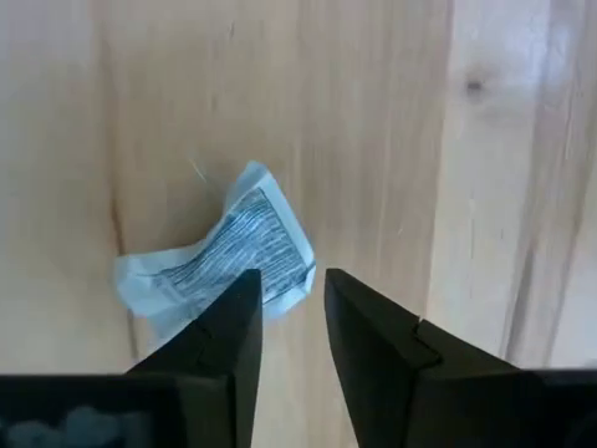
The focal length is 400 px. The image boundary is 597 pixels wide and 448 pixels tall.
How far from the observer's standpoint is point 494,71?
0.120 m

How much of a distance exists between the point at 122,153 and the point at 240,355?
0.060 metres

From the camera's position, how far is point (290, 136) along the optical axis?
10.8cm

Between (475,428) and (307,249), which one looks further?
(307,249)

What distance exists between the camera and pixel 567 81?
0.129 m

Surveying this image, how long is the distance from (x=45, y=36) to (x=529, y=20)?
0.417 feet

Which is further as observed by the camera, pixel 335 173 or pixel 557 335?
pixel 557 335

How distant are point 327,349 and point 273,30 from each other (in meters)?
0.096

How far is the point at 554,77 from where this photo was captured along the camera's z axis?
127 mm

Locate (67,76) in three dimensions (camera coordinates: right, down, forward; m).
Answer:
(-0.053, -0.034, 0.087)

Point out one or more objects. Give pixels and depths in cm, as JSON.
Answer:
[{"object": "wood table", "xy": [391, 148], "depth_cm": 11.8}]

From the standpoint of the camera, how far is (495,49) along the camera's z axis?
0.388ft

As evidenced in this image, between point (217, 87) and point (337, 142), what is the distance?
36 millimetres

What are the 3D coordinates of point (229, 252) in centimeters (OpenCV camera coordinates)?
(-1.9, 0.8, 10.8)

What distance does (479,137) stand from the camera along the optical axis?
0.412 feet

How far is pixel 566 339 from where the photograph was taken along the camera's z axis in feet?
0.546

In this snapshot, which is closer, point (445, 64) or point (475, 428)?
point (475, 428)

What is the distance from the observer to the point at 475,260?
0.140 meters
